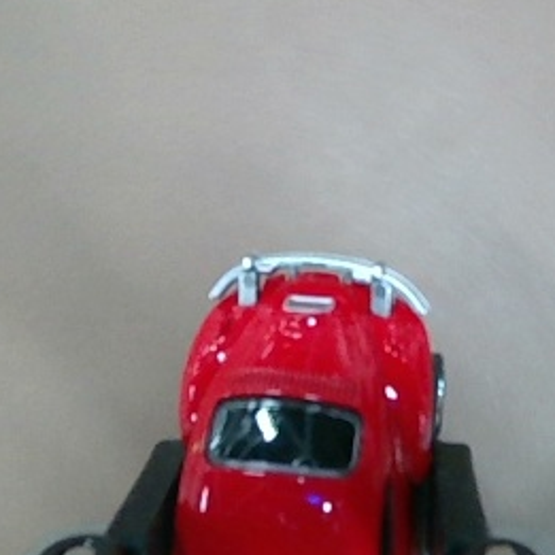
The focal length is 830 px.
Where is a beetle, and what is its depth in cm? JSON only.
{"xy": [315, 375], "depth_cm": 13.3}
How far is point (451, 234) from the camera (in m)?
0.30
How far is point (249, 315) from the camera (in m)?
0.14
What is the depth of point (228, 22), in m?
0.31
